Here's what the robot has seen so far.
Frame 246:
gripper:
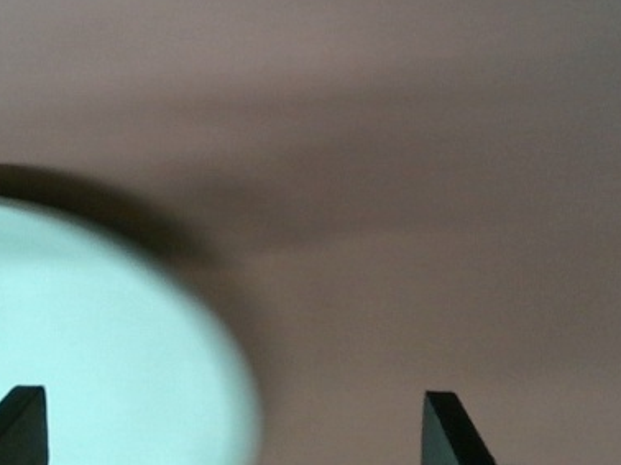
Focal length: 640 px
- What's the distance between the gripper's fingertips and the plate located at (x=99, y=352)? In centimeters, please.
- I'd put it at 10.6 centimetres.
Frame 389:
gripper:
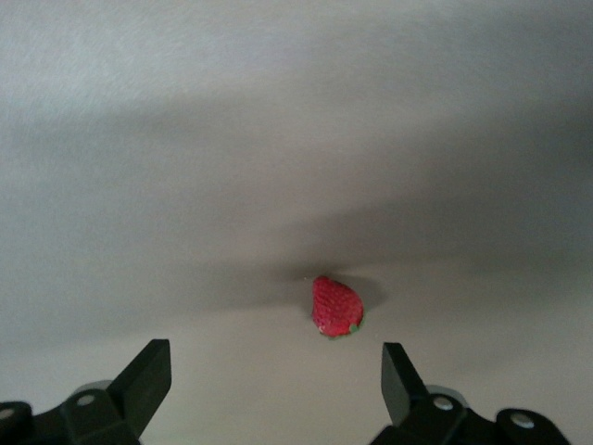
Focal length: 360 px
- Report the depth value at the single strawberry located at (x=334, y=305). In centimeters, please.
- 20.7 centimetres or so.
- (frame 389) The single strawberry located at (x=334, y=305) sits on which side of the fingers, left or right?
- Right, as far as I can tell.
